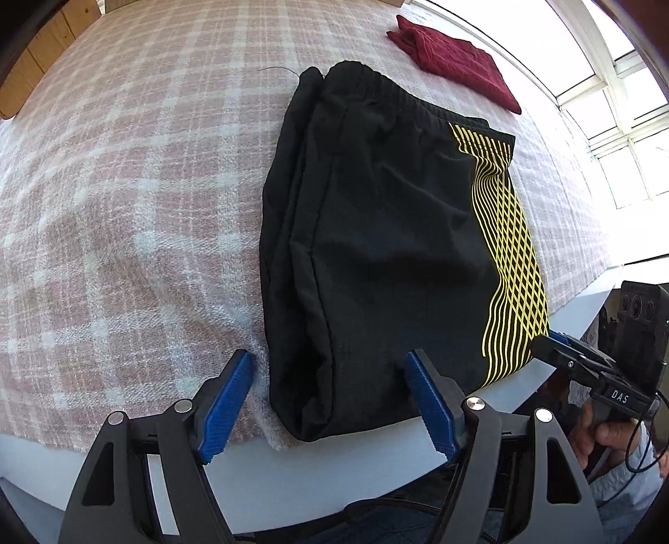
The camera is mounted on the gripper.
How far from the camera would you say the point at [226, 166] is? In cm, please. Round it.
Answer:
About 13 cm
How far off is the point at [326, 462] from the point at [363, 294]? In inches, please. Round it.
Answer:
About 4 in
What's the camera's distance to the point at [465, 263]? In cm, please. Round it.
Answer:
About 16 cm
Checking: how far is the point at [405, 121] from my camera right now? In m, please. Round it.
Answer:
About 0.15 m
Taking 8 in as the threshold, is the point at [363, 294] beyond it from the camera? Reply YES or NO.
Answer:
NO
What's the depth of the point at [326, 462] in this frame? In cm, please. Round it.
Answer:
About 13 cm
